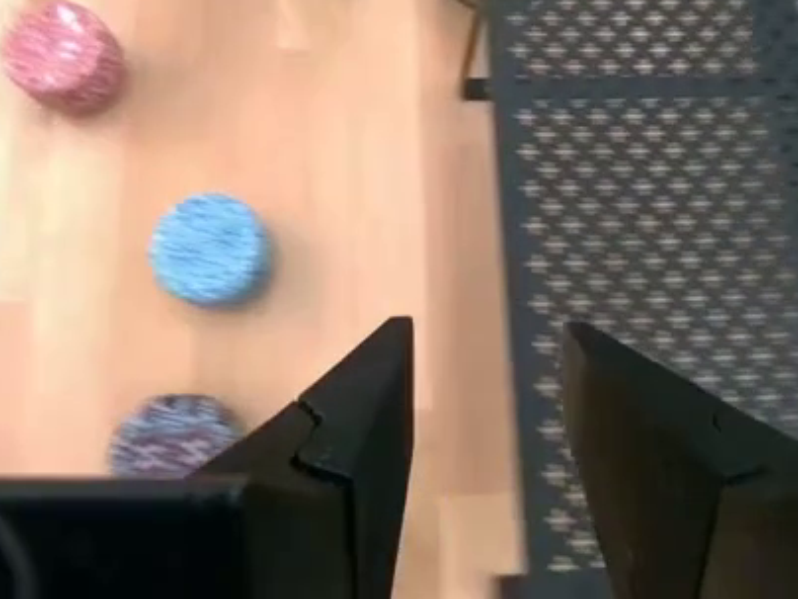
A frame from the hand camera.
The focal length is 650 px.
A card covers exactly one half of the image, left or right. Which half must it be if the pink patterned round tin seen at (64, 50) is hidden? Answer in JSON.

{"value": "left"}

In standard image coordinates, is the x value of the pink patterned round tin seen at (64, 50) greater than half the image width? Answer in JSON.

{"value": "no"}

